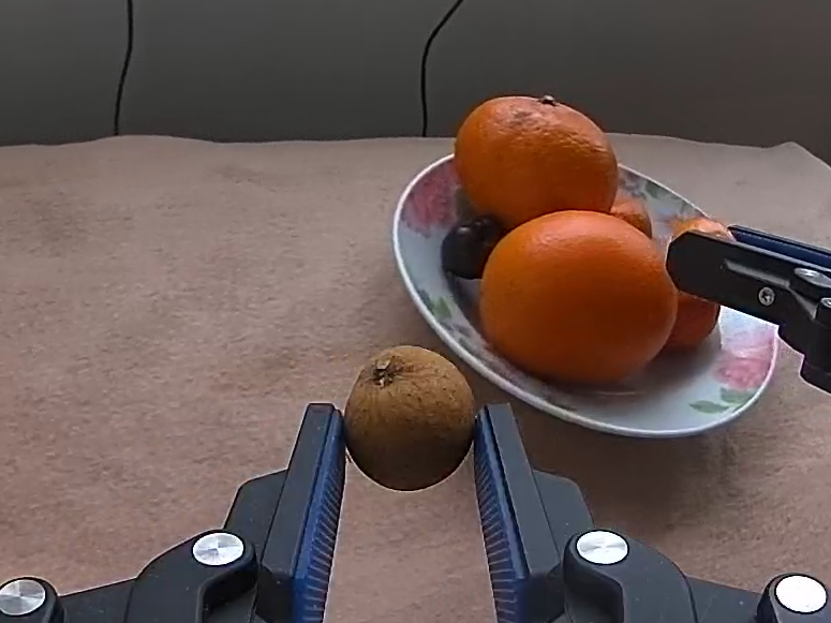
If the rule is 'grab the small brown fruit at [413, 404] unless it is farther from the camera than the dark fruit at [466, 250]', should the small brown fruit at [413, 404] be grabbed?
yes
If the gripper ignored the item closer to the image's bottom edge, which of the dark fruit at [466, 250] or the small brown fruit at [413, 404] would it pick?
the dark fruit
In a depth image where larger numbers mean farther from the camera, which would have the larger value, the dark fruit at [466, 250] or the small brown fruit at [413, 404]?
the dark fruit
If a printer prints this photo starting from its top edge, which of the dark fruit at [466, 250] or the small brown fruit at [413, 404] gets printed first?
the dark fruit
